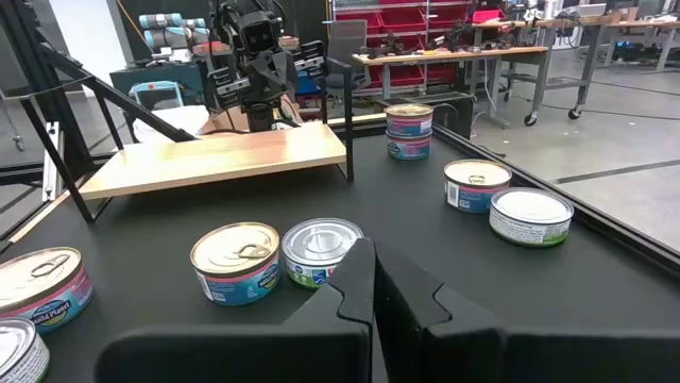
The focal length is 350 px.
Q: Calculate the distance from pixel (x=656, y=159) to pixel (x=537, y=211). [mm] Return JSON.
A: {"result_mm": 3083}
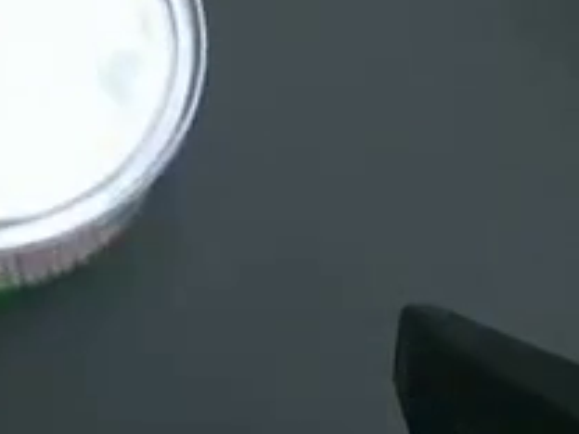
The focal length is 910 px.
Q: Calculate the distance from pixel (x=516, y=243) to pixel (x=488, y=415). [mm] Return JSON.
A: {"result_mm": 117}
